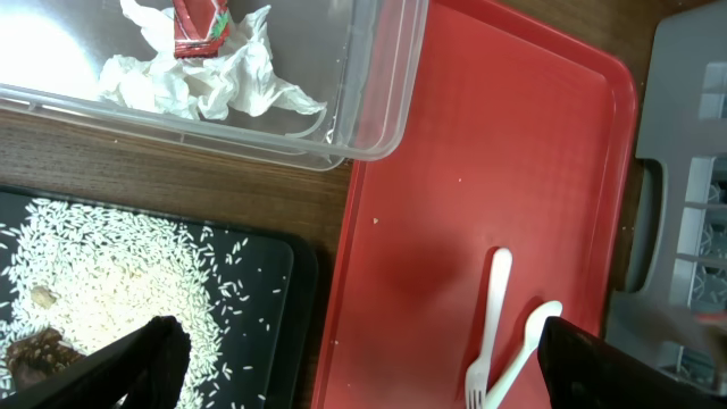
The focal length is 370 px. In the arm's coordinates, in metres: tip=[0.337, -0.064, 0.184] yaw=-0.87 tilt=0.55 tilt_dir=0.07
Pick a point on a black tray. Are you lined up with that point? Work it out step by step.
Black tray: at (278, 253)
Where the gripper would land: (275, 244)
Gap right in the picture ≈ 0.002 m
Gap up in the picture ≈ -0.007 m
Picture right, in the arm's axes = (cos(yaw), sin(yaw)) = (cos(-0.87), sin(-0.87)) = (0.645, -0.764)
Picture up, in the arm's axes = (-sin(yaw), cos(yaw)) = (0.764, 0.645)
Move = gap right × picture right + gap up × picture up = 0.002 × (0.645, -0.764) + (-0.007) × (0.764, 0.645) = (-0.004, -0.006) m
Goal = tip + move = (0.337, -0.064) + (-0.004, -0.006) = (0.333, -0.070) m
Distance to move = √((-0.004)² + (-0.006)²) = 0.007 m
Lined up (within 0.02 m)? 0.007 < 0.02, so yes
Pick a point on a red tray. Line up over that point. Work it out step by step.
Red tray: at (503, 174)
Where the gripper would land: (275, 244)
Gap right in the picture ≈ 0.210 m
Gap up in the picture ≈ 0.060 m
Picture right, in the arm's axes = (cos(yaw), sin(yaw)) = (cos(-0.87), sin(-0.87)) = (0.645, -0.764)
Picture up, in the arm's axes = (-sin(yaw), cos(yaw)) = (0.764, 0.645)
Move = gap right × picture right + gap up × picture up = 0.210 × (0.645, -0.764) + 0.060 × (0.764, 0.645) = (0.181, -0.122) m
Goal = tip + move = (0.337, -0.064) + (0.181, -0.122) = (0.518, -0.186) m
Distance to move = √(0.181² + (-0.122)²) = 0.218 m
Lined up before the move (within 0.02 m)? 0.218 ≥ 0.02, so no
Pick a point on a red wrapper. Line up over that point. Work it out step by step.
Red wrapper: at (202, 17)
Where the gripper would land: (275, 244)
Gap right in the picture ≈ -0.048 m
Gap up in the picture ≈ 0.136 m
Picture right, in the arm's axes = (cos(yaw), sin(yaw)) = (cos(-0.87), sin(-0.87)) = (0.645, -0.764)
Picture up, in the arm's axes = (-sin(yaw), cos(yaw)) = (0.764, 0.645)
Move = gap right × picture right + gap up × picture up = -0.048 × (0.645, -0.764) + 0.136 × (0.764, 0.645) = (0.073, 0.124) m
Goal = tip + move = (0.337, -0.064) + (0.073, 0.124) = (0.410, 0.060) m
Distance to move = √(0.073² + 0.124²) = 0.144 m
Lined up before the move (within 0.02 m)? 0.144 ≥ 0.02, so no
